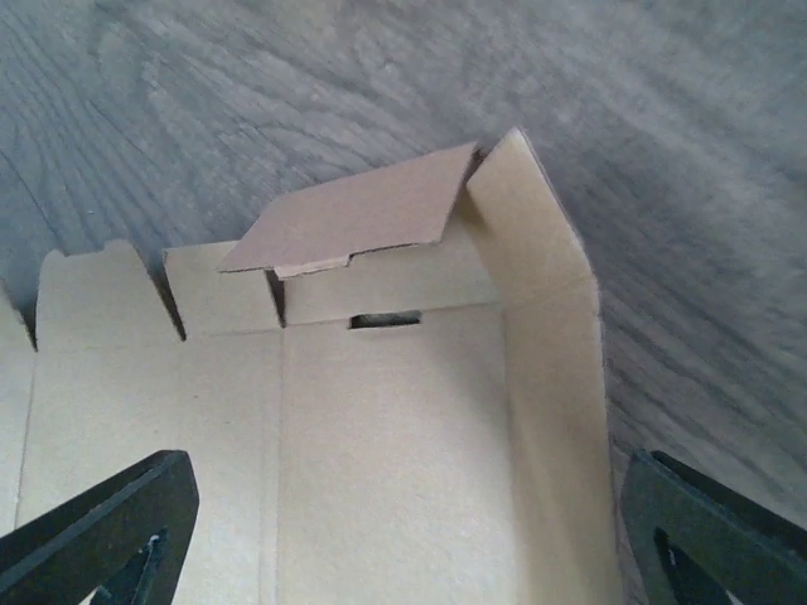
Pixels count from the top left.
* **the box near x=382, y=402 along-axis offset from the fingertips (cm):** 7.8
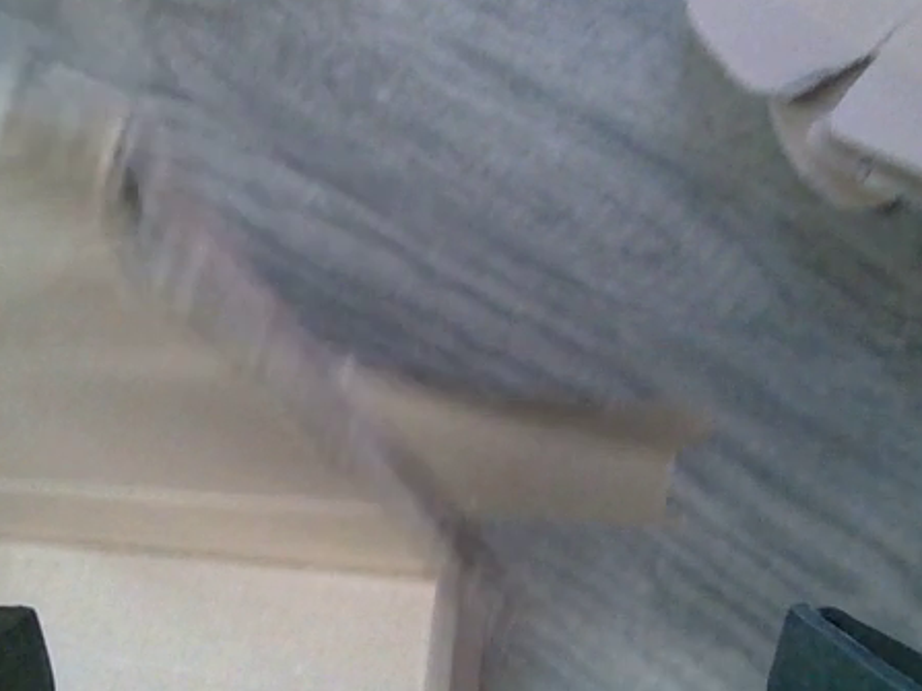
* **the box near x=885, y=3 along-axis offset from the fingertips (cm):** 19.0
